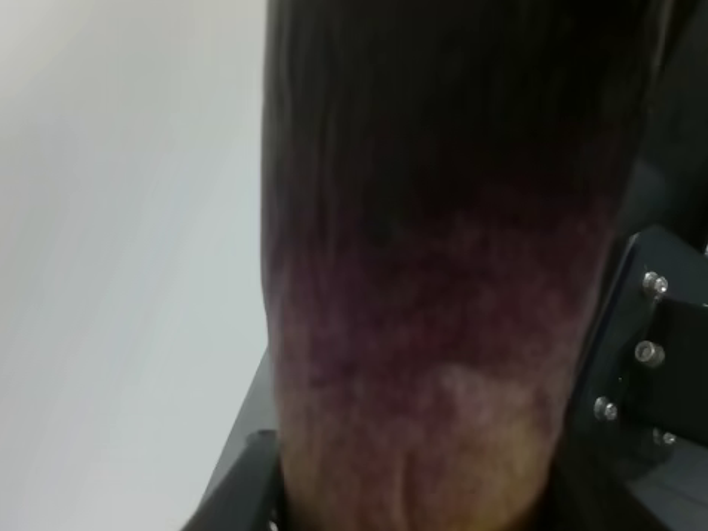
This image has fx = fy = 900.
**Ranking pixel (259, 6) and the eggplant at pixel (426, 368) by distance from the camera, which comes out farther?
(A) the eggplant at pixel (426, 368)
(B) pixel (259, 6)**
B

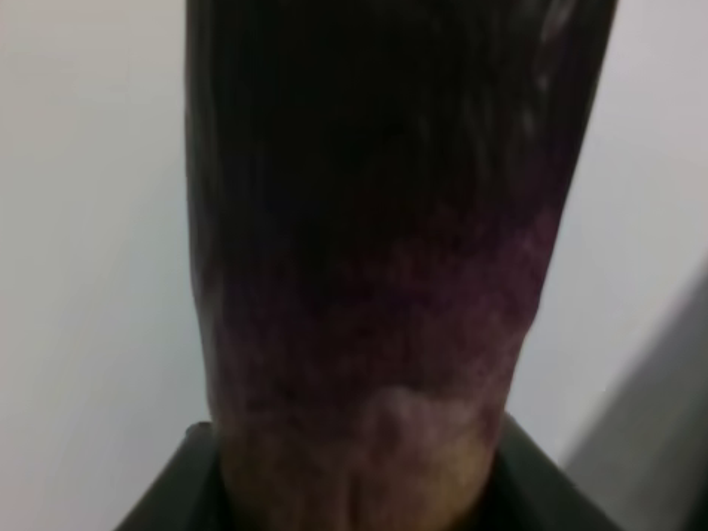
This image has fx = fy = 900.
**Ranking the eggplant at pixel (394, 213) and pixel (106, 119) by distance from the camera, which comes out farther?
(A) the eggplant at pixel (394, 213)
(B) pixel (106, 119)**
B

